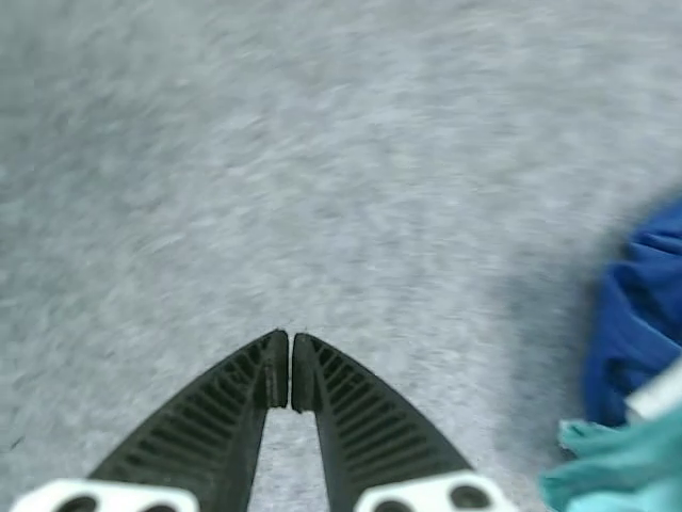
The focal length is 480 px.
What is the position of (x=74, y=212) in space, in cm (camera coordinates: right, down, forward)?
(-12.0, -1.7, 22.5)

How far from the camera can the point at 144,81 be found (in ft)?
0.71

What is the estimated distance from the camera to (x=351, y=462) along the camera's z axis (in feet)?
0.28

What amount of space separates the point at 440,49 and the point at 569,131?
0.227ft

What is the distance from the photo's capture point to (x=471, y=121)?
0.722 ft

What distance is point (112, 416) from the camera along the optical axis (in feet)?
0.79

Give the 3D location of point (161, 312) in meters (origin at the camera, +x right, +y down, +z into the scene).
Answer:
(-0.083, 0.030, 0.233)

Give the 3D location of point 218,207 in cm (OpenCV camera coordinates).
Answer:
(-5.4, -2.0, 22.6)

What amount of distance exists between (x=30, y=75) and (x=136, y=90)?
4.8 centimetres

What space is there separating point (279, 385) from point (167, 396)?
14.5cm

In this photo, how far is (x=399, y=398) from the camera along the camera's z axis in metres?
0.10

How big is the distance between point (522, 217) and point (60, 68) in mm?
221

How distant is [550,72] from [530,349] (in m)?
0.13

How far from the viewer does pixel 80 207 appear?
225 millimetres

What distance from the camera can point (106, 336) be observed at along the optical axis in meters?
0.23

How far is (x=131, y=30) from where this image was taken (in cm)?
21.5

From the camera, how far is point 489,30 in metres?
0.21

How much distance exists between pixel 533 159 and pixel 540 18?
6.1 cm
